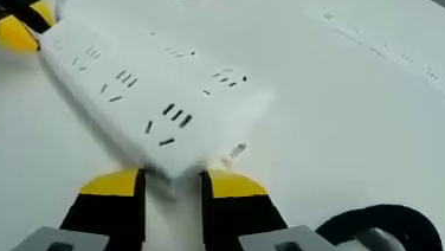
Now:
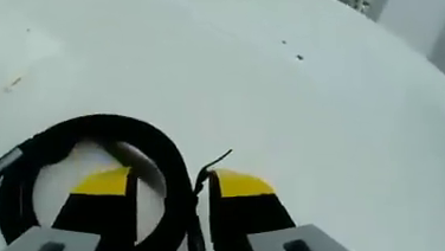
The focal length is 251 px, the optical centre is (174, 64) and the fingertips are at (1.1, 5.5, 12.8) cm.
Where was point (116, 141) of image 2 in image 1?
[369, 226]
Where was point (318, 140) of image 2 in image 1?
out of view
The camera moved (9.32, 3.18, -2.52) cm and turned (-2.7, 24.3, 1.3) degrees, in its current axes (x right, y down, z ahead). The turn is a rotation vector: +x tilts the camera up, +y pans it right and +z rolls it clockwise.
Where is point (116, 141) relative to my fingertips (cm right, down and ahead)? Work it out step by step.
Match in image 1: (369, 226)
Lens distortion: too large to triangulate
Estimated depth ≈ 14.1 cm
Right of the camera ≈ -3.4 cm
Down from the camera ≈ 4.6 cm
Offset = (right, down, depth) - fingertips = (-3.4, 4.6, 14.1) - (1.1, 5.5, 12.8) = (-4.5, -0.9, 1.3) cm
Between the fingers? maybe
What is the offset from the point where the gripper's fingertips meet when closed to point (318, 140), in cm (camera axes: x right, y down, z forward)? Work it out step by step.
Match in image 1: out of view, so can't triangulate
Estimated depth ≈ 16.7 cm
Right of the camera ≈ 11.4 cm
Down from the camera ≈ 6.0 cm
Offset = (right, down, depth) - fingertips = (11.4, 6.0, 16.7) - (1.1, 5.5, 12.8) = (10.3, 0.5, 3.9) cm
Between the fingers? no
